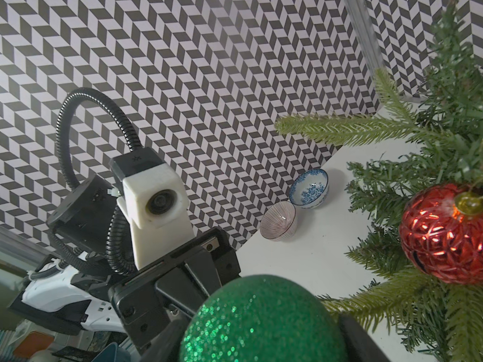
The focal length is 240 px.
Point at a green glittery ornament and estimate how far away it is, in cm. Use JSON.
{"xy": [262, 345], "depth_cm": 6.4}
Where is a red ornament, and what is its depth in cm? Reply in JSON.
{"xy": [463, 244], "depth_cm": 12.1}
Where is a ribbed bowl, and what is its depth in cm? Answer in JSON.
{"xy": [278, 221], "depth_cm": 68.8}
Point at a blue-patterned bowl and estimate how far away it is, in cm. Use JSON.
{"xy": [309, 187], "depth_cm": 70.7}
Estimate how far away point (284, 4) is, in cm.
58.5
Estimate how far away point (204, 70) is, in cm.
58.5
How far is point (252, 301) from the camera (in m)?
0.072
